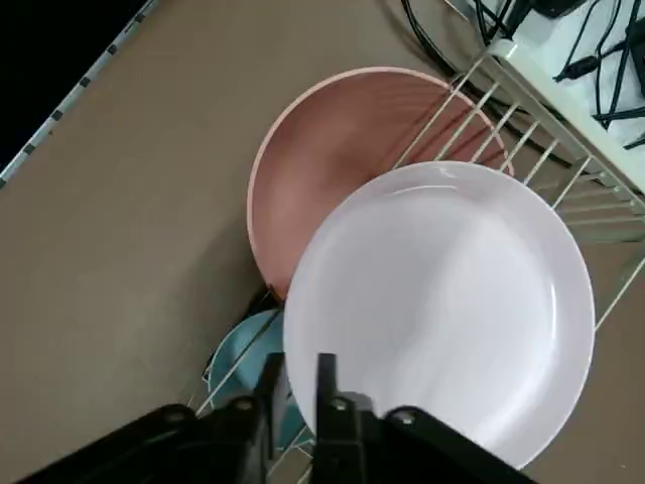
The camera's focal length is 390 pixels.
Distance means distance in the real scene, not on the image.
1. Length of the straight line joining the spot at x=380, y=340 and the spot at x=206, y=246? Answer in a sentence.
I get 25.3 cm.
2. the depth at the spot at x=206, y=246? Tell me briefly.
Close to 37.9 cm.
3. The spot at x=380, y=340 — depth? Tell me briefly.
Around 17.2 cm.
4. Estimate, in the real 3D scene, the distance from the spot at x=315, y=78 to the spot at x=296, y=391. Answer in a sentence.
They're about 33.4 cm apart.
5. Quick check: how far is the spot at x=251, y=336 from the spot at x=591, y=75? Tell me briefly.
Straight line: 47.6 cm.
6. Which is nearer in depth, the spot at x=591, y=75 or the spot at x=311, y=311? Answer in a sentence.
The closer one is the spot at x=311, y=311.
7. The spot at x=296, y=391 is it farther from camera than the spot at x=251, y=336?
no
